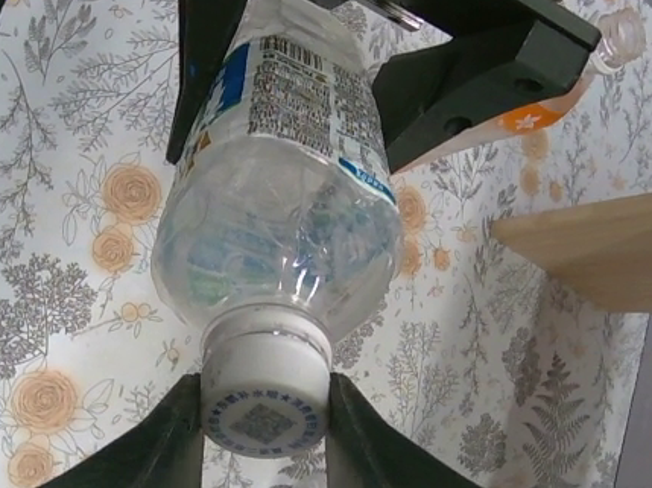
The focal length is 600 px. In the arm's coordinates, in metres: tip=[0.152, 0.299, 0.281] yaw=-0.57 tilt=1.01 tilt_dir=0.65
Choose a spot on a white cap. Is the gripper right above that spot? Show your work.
White cap: pixel (266, 351)
Where the gripper would land: (74, 361)
Gap right in the picture: about -0.010 m (measured in the arm's xy plane; from this camera angle, the point appears right of the landing spot)
Gap up in the picture: about 0.009 m
Picture right, in the arm's axes = (cos(yaw), sin(yaw)) = (cos(-0.57), sin(-0.57)) = (0.842, -0.540)
Picture up, in the arm's axes = (-sin(yaw), cos(yaw)) = (0.540, 0.842)
Move = gap right * picture right + gap up * picture up = -0.010 * (0.842, -0.540) + 0.009 * (0.540, 0.842) = (-0.004, 0.013) m
Target = tip + move = (0.152, 0.299) + (-0.004, 0.013) = (0.148, 0.312) m
Distance to move = sqrt((-0.004)^2 + 0.013^2) = 0.014 m
Lined up (within 0.02 m)? 0.014 < 0.02, so yes
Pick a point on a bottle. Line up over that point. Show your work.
Bottle: pixel (280, 240)
Where the gripper would land: (74, 361)
Gap right in the picture: about 0.002 m
Gap up in the picture: about 0.037 m
Picture right, in the arm's axes = (cos(yaw), sin(yaw)) = (cos(-0.57), sin(-0.57)) = (0.842, -0.540)
Picture up, in the arm's axes = (-sin(yaw), cos(yaw)) = (0.540, 0.842)
Move = gap right * picture right + gap up * picture up = 0.002 * (0.842, -0.540) + 0.037 * (0.540, 0.842) = (0.022, 0.030) m
Target = tip + move = (0.152, 0.299) + (0.022, 0.030) = (0.174, 0.329) m
Distance to move = sqrt(0.022^2 + 0.030^2) = 0.037 m
Lined up before the move (within 0.02 m)? 0.037 >= 0.02, so no
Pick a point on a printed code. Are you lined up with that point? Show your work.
Printed code: pixel (283, 46)
Where the gripper would land: (74, 361)
Gap right in the picture: about 0.021 m
Gap up in the picture: about 0.106 m
Picture right, in the arm's axes = (cos(yaw), sin(yaw)) = (cos(-0.57), sin(-0.57)) = (0.842, -0.540)
Picture up, in the arm's axes = (-sin(yaw), cos(yaw)) = (0.540, 0.842)
Move = gap right * picture right + gap up * picture up = 0.021 * (0.842, -0.540) + 0.106 * (0.540, 0.842) = (0.075, 0.078) m
Target = tip + move = (0.152, 0.299) + (0.075, 0.078) = (0.227, 0.377) m
Distance to move = sqrt(0.075^2 + 0.078^2) = 0.108 m
Lined up (within 0.02 m)? 0.108 >= 0.02, so no
